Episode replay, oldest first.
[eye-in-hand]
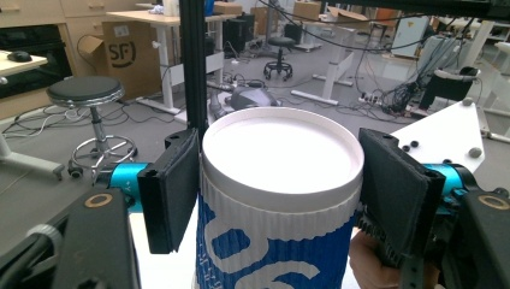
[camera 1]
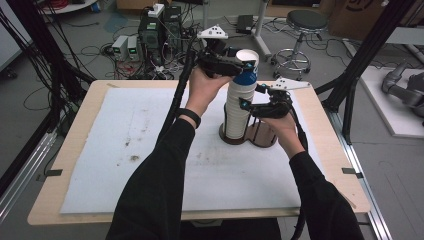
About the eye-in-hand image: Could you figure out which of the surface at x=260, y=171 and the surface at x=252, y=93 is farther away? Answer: The surface at x=252, y=93
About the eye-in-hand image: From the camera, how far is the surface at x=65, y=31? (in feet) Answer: 6.9 feet
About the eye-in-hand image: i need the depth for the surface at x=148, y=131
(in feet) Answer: 6.3 feet
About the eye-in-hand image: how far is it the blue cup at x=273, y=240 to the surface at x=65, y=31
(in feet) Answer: 8.9 feet
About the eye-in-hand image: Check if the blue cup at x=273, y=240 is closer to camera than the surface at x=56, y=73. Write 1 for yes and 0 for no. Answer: 1
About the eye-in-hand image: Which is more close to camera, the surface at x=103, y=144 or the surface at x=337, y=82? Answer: The surface at x=103, y=144
